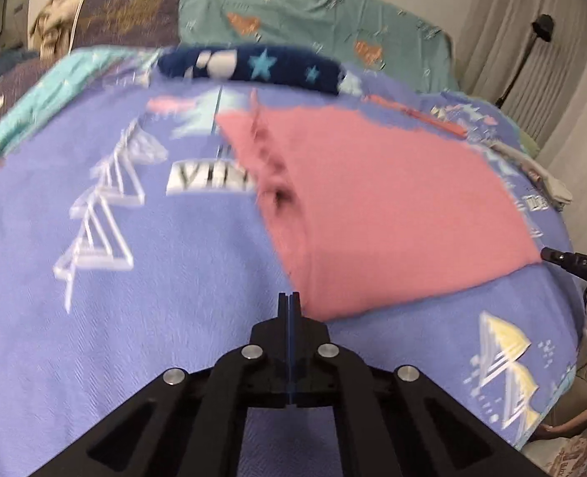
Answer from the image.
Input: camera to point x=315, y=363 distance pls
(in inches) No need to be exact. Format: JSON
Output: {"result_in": 3}
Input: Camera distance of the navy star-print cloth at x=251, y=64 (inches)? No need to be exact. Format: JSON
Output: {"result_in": 15}
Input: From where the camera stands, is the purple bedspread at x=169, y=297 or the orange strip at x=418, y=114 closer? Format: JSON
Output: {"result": "purple bedspread"}
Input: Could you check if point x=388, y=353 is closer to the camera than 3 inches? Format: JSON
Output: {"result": false}
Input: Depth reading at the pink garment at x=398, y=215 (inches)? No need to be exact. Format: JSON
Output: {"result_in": 9}
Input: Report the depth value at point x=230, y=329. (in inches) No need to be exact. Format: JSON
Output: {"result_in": 5}
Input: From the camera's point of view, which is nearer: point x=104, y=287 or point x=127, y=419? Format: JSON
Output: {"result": "point x=127, y=419"}
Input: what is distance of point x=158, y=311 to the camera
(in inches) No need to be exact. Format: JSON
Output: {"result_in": 5}
